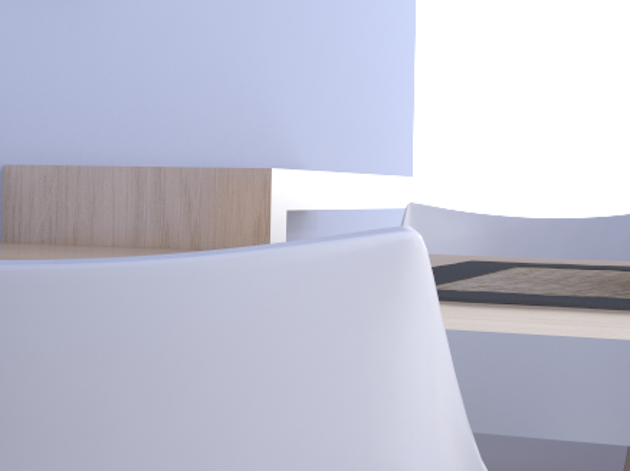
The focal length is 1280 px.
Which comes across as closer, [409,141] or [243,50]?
[243,50]

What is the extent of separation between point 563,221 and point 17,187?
884 millimetres

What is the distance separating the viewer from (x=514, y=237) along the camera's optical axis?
6.99 feet

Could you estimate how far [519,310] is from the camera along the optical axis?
3.25 feet

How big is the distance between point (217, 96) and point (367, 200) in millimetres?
607

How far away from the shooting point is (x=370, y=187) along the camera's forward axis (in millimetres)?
2260

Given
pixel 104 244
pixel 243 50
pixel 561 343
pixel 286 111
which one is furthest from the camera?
pixel 286 111

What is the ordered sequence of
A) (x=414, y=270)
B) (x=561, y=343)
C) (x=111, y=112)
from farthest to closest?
(x=111, y=112) > (x=561, y=343) > (x=414, y=270)

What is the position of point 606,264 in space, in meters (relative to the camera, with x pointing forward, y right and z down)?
(1.68, 0.39, 0.04)

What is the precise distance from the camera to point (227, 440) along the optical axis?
61 centimetres

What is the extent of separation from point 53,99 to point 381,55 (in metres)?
1.73

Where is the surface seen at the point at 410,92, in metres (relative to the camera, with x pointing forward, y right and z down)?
(4.00, 0.30, -0.45)

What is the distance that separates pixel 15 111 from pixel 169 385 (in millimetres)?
1513

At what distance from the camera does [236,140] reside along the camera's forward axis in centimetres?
282

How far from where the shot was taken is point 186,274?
60cm

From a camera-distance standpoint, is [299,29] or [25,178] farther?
[299,29]

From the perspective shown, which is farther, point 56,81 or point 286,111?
point 286,111

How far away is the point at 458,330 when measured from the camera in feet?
2.77

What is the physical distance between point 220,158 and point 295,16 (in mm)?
541

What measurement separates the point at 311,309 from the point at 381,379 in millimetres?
50

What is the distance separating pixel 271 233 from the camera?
186cm

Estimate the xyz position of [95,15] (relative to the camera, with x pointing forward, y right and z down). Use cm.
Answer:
(226, -39, -39)

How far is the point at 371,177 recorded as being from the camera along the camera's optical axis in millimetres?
2266
